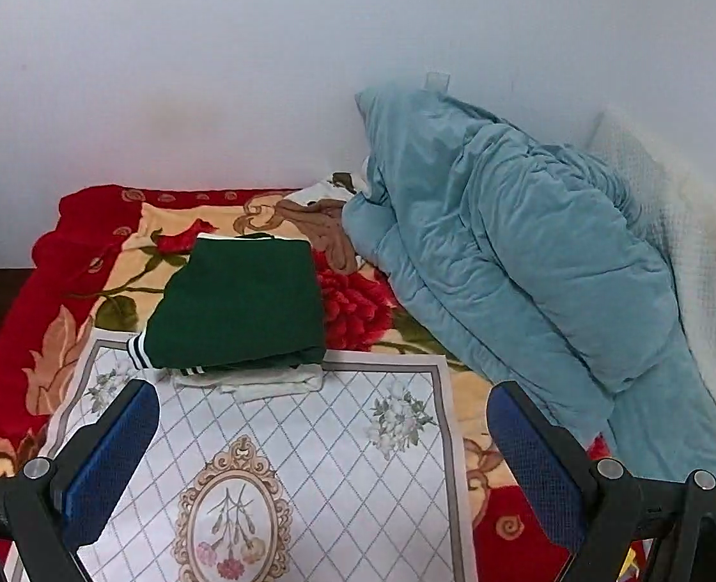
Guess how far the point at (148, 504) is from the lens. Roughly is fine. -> Roughly 81cm.
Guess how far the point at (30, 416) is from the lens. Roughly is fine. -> Roughly 89cm.
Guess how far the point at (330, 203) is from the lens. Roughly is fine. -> Roughly 179cm.
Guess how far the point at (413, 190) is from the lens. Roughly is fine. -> Roughly 142cm.
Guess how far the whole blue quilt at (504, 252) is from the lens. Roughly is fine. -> Roughly 119cm.
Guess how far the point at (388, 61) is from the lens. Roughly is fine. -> Roughly 151cm.
